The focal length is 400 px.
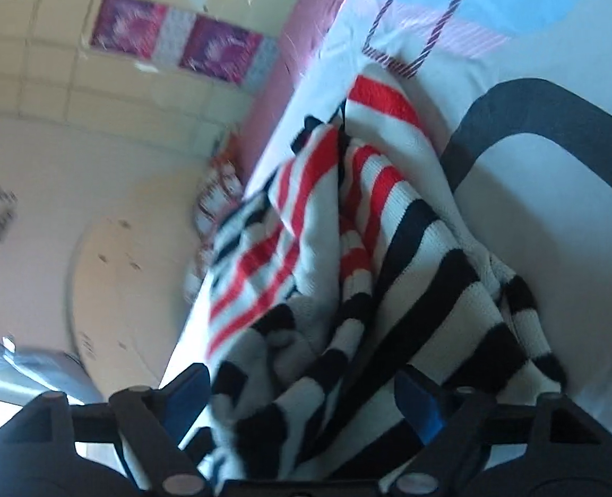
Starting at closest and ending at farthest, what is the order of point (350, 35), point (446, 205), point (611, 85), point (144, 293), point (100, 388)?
point (611, 85)
point (446, 205)
point (350, 35)
point (100, 388)
point (144, 293)

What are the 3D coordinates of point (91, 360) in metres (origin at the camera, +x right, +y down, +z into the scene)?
(-0.857, 0.431, 1.368)

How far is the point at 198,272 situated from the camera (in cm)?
149.8

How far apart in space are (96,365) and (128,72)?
74.67 inches

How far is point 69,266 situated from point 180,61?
148.1 cm

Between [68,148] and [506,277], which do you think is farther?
[68,148]

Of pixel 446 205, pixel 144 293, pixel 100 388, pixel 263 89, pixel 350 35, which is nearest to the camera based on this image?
pixel 446 205

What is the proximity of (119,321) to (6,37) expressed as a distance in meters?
2.165

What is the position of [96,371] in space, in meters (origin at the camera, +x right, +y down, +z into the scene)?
(-0.824, 0.468, 1.351)

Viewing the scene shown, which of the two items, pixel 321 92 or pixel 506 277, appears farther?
pixel 321 92

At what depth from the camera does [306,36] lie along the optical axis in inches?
52.27

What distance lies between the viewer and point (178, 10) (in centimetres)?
206.4

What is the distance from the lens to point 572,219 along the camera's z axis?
0.371ft

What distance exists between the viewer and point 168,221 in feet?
6.955

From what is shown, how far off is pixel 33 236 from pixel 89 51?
4.248 feet

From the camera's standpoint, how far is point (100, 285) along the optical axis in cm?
162.9

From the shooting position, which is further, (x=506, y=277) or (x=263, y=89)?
(x=263, y=89)

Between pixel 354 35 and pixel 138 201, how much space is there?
2070 millimetres

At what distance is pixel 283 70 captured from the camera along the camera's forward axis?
168.1 cm

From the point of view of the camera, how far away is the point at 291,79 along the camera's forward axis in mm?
1515

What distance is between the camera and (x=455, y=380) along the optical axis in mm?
133

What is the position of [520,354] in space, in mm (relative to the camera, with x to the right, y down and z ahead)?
(73, 35, 117)

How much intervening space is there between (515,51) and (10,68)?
3.051 metres
